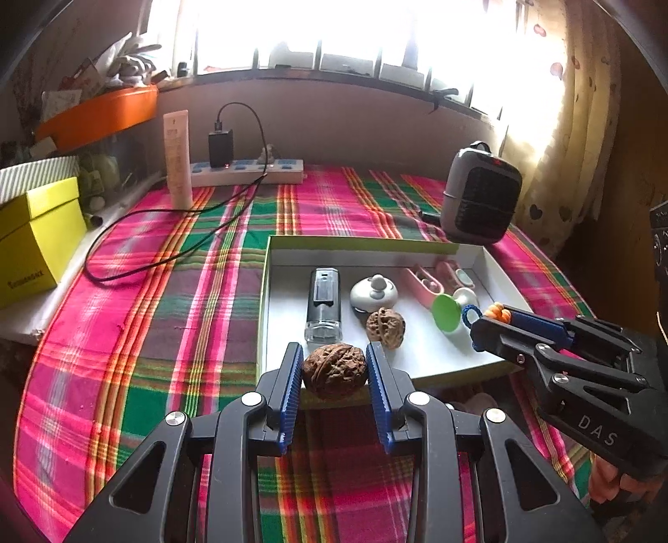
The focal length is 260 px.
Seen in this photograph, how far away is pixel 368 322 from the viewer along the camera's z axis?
18.9 centimetres

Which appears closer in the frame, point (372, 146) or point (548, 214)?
point (372, 146)

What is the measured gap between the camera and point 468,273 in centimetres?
27.9

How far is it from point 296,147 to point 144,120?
34.5 cm

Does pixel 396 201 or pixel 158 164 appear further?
pixel 158 164

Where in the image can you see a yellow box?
(34,238)

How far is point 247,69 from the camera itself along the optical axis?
389 mm

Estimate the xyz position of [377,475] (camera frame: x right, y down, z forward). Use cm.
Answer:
(2.6, 11.4, 12.1)

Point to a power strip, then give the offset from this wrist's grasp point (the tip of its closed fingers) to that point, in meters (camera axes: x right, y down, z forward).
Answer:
(246, 170), offset (-0.148, -0.228, 0.261)

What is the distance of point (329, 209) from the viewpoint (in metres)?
0.35

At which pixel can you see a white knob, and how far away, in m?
[374,292], 0.205 m

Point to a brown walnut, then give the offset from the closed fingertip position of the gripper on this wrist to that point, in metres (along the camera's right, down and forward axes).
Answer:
(335,369), offset (0.001, 0.001, -0.028)

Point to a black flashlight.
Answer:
(324,303)

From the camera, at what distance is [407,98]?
1.574 ft

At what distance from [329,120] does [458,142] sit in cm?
35.6

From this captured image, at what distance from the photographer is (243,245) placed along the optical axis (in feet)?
0.88

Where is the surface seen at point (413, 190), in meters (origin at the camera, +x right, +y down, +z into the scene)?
(0.162, -0.188, 0.478)

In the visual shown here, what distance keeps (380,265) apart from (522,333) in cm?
17.0

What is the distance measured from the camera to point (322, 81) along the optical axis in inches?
17.13

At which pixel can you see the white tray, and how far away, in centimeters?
(421, 359), 18.6 centimeters

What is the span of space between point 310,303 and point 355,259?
8.2cm

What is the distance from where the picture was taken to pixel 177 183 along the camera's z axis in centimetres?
29.1

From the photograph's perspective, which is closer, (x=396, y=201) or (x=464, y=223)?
(x=464, y=223)
